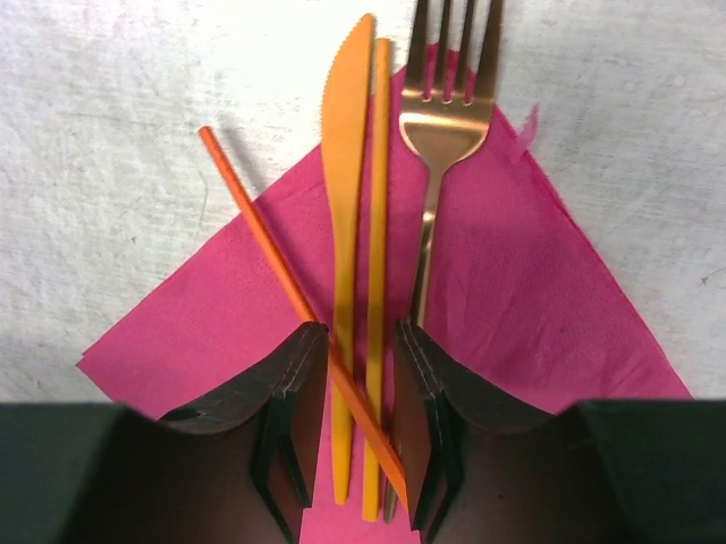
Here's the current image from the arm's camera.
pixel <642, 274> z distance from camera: 6 in
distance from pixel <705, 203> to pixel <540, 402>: 3 in
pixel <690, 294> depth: 5 in
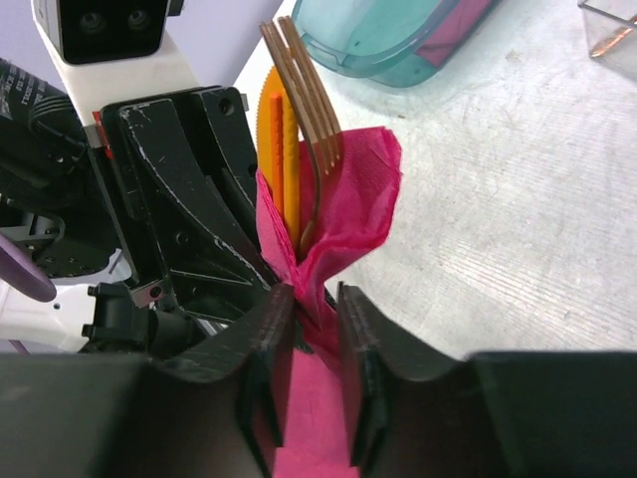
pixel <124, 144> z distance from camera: 6 in
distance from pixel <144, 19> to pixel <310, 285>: 5 in
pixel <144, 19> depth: 6 in
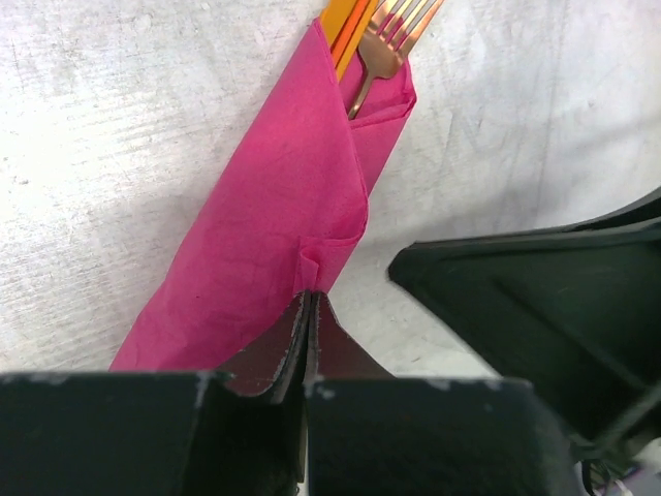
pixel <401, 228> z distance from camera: 9 in
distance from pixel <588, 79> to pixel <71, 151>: 12 in
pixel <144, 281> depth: 7 in
